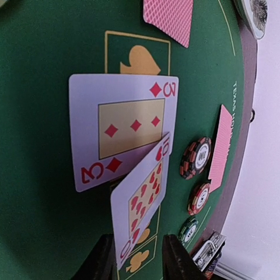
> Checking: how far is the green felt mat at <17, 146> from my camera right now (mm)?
74 millimeters
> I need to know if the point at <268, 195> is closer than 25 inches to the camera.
Yes
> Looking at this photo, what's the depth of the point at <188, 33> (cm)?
13.9 centimeters
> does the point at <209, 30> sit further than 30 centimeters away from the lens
No
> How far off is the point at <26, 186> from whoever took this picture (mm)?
81 millimeters
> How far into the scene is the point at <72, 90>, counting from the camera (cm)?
8.6 centimeters
